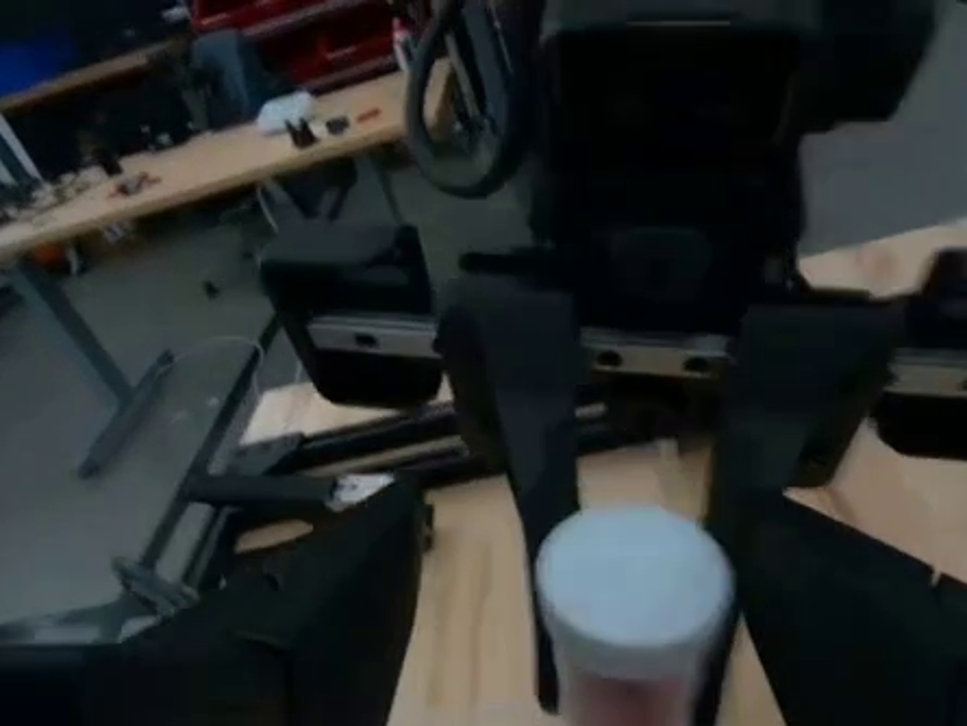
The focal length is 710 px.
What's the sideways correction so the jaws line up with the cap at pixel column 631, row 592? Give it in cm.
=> 0.5 cm to the right
